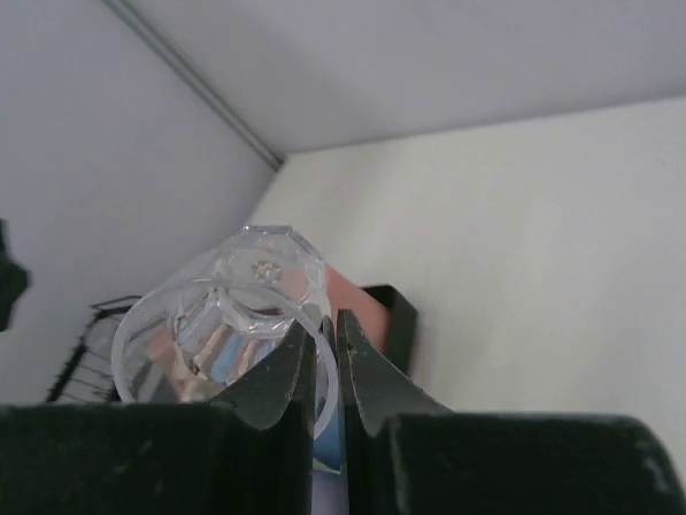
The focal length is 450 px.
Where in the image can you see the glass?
(231, 319)

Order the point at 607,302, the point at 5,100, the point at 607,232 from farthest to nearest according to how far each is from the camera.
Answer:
the point at 5,100
the point at 607,232
the point at 607,302

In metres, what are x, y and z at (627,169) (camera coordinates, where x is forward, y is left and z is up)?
(0.468, -0.298, 0.092)

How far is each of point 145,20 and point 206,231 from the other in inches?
15.50

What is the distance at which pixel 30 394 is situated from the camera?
718 mm

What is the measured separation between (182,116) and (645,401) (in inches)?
33.03

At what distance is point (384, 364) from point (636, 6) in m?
0.507

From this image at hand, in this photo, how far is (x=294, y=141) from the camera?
2.996ft

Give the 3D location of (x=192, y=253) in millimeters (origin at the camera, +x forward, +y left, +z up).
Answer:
(894, 300, 8)

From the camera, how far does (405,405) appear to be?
0.074 metres

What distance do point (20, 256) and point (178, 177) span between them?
0.297 meters

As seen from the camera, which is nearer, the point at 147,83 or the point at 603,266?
the point at 603,266

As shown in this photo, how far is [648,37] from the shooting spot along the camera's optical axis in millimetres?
450

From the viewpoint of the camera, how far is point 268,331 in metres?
0.156

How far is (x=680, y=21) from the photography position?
0.427 metres

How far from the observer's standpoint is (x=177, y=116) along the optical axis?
85.3 centimetres

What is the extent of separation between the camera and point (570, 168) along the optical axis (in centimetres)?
51.3

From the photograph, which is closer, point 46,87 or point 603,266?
point 603,266
